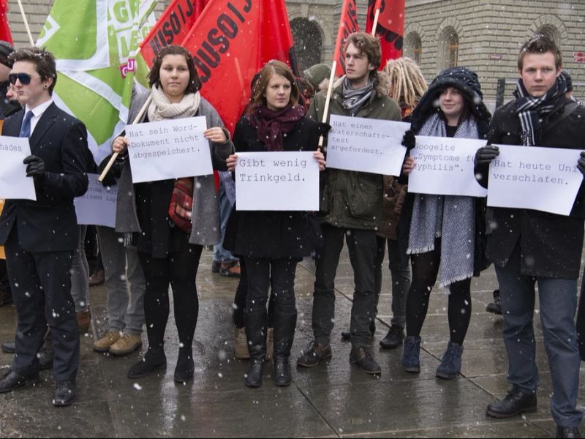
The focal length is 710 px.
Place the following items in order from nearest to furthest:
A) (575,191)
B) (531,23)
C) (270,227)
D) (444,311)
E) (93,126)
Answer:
(575,191) → (270,227) → (93,126) → (444,311) → (531,23)

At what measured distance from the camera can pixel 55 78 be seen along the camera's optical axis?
4113mm

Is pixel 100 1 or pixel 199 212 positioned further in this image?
pixel 100 1

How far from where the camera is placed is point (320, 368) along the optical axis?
4.69 m

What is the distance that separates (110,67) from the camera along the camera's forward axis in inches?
202

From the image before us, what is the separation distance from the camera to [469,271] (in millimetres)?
4430

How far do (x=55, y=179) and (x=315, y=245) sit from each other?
158 centimetres

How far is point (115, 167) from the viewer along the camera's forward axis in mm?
4391

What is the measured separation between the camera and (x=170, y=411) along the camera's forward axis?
3948 millimetres

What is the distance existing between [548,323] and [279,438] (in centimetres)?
152

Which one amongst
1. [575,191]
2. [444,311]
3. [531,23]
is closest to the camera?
[575,191]

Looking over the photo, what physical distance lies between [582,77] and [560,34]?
2.41m

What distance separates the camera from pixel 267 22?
5.04 meters

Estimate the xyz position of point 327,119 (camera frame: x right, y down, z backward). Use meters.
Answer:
(0.23, -0.65, -4.66)

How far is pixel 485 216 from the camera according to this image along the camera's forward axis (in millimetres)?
4463

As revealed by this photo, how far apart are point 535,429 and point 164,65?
2927mm

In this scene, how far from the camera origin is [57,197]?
159 inches

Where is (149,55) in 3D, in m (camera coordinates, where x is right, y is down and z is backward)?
(-1.03, -1.18, -5.11)

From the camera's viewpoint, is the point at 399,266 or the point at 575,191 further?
the point at 399,266

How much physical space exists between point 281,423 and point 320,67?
3.76m

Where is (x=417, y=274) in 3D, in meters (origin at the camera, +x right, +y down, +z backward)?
(0.81, 0.35, -4.61)

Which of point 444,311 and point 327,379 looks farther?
point 444,311

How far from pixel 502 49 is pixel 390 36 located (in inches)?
1201
